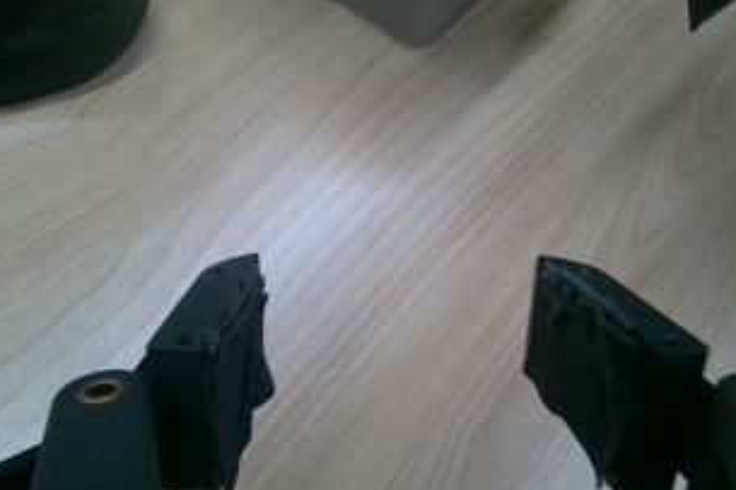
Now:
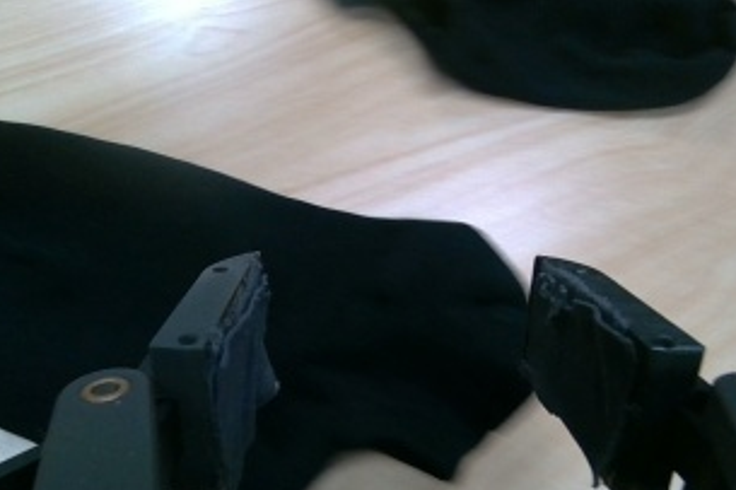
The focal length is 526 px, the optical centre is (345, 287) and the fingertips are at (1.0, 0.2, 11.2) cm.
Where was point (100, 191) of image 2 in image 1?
out of view
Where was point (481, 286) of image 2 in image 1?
out of view
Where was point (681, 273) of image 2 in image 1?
[80, 271]
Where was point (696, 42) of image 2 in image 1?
[74, 10]
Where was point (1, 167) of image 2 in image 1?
out of view
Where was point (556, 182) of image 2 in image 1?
out of view
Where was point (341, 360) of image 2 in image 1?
out of view
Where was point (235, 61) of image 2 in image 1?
out of view
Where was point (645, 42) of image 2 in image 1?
[29, 18]
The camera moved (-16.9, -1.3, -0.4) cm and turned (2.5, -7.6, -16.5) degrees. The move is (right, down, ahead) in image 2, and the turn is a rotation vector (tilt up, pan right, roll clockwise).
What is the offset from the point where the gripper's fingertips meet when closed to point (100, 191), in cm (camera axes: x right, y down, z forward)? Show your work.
Match in image 1: out of view, so can't triangulate
Estimated depth ≈ 14.0 cm
Right of the camera = (x − centre x) × depth ÷ focal length = (100 − 345) × 14.0 ÷ 526 = -6.5 cm
Down from the camera = (y − centre y) × depth ÷ focal length = (191 − 287) × 14.0 ÷ 526 = -2.6 cm
Offset = (right, down, depth) − fingertips = (-6.5, -2.6, 14.0) − (1.0, 0.2, 11.2) = (-7.5, -2.8, 2.8) cm
Is that point where the fingertips would close? no
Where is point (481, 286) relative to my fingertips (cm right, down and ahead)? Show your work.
Match in image 1: out of view, so can't triangulate
Estimated depth ≈ 15.7 cm
Right of the camera = (x − centre x) × depth ÷ focal length = (481 − 345) × 15.7 ÷ 526 = 4.1 cm
Down from the camera = (y − centre y) × depth ÷ focal length = (286 − 287) × 15.7 ÷ 526 = 0.0 cm
Offset = (right, down, depth) − fingertips = (4.1, 0.0, 15.7) − (1.0, 0.2, 11.2) = (3.1, -0.2, 4.5) cm
Is that point where the fingertips would close? no
